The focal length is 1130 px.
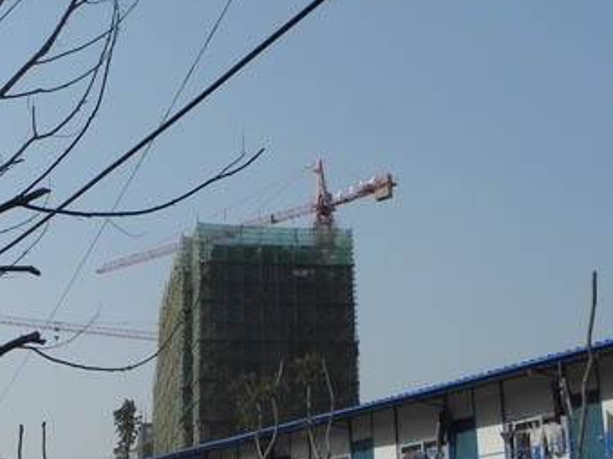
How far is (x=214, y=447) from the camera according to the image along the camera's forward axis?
1543 inches

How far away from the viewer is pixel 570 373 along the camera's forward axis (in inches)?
1058

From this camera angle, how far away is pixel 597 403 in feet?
88.3

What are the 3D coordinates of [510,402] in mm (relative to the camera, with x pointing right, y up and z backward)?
(5069, -4372, -29084)

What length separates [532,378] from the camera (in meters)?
28.6

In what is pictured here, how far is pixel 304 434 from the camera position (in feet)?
119

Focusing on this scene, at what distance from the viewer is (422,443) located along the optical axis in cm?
3122

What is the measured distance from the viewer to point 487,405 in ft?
97.6

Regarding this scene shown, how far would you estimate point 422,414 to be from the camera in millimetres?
31516

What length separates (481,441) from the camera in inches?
1160

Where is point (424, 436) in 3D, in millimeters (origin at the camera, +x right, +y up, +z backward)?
(3180, -5690, -31287)
